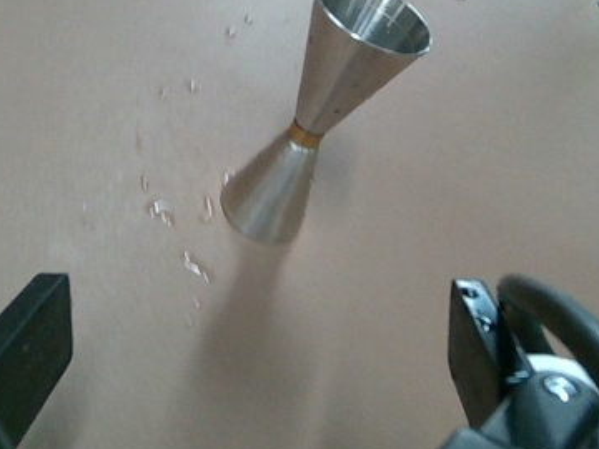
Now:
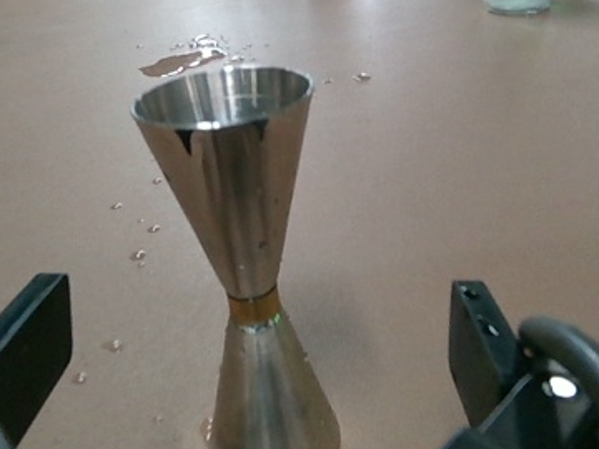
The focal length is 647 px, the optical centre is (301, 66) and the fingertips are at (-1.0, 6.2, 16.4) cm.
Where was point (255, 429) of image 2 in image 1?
[257, 197]
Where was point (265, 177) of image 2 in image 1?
[364, 76]
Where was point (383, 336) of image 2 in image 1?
[358, 195]
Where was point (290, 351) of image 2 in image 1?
[306, 172]
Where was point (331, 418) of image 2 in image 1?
[302, 218]
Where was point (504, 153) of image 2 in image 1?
[519, 131]
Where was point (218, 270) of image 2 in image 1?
[300, 104]
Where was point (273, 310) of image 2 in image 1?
[313, 145]
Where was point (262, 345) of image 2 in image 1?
[294, 158]
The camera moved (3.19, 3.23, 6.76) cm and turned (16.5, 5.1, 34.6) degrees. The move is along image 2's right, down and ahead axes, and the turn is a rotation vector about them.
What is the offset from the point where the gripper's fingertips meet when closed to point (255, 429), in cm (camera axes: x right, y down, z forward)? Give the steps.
In image 1: (257, 197)
Lens distortion: small
Corrected for the turn = (257, 197) rotated by (-16.5, -5.1, -34.6) degrees = (345, 419)
Disparity in x = 345 - 255 = 90 px
Pixels from centre = 345 - 301 = 44 px
Depth = (focal length · move right - pixels from centre · move ahead) / disparity = (647 · 3.19 - 44 · 6.76) / 90 = (2063.93 - 297.44) / 90 = 1766.49 / 90 = 19.6 cm
Right of the camera = (x - centre x) · depth / focal length = (255 - 301) · 19.6 / 647 = -1.4 cm
Down from the camera = (y - centre y) · depth / focal length = (429 - 66) · 19.6 / 647 = 11.0 cm
Offset = (right, down, depth) - fingertips = (-1.4, 11.0, 19.6) - (-1.0, 6.2, 16.4) = (-0.4, 4.8, 3.2) cm
Between the fingers? no
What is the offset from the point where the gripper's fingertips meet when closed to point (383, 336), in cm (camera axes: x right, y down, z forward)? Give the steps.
In image 1: (358, 195)
Lens distortion: small
Corrected for the turn = (358, 195) rotated by (-16.5, -5.1, -34.6) degrees = (432, 347)
Disparity in x = 432 - 383 = 49 px
Pixels from centre = 432 - 301 = 131 px
Depth = (focal length · move right - pixels from centre · move ahead) / disparity = (647 · 3.19 - 131 · 6.76) / 49 = (2063.93 - 885.56) / 49 = 1178.37 / 49 = 24.0 cm
Right of the camera = (x - centre x) · depth / focal length = (383 - 301) · 24.0 / 647 = 3.0 cm
Down from the camera = (y - centre y) · depth / focal length = (336 - 66) · 24.0 / 647 = 10.0 cm
Offset = (right, down, depth) - fingertips = (3.0, 10.0, 24.0) - (-1.0, 6.2, 16.4) = (4.0, 3.8, 7.6) cm
Between the fingers? no
